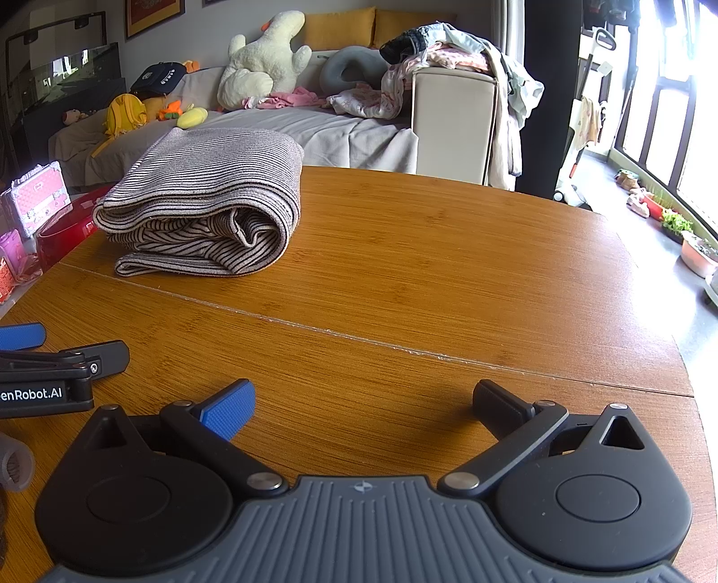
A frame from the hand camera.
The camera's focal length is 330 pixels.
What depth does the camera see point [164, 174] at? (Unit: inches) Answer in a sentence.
From where the picture was taken, point [164, 174] is about 8.0 inches away.

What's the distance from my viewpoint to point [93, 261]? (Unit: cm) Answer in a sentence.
Measured from the camera, point [93, 261] is 25.4 centimeters away.

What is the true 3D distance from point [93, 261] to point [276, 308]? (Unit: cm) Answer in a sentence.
The 3D distance between point [93, 261] and point [276, 308] comes to 23.0 centimeters.

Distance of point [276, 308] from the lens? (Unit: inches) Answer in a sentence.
Point [276, 308] lies at roughly 8.0 inches from the camera.

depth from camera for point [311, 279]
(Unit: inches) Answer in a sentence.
Seen from the camera, point [311, 279] lies at a depth of 8.8 inches.

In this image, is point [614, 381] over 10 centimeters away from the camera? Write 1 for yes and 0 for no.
1

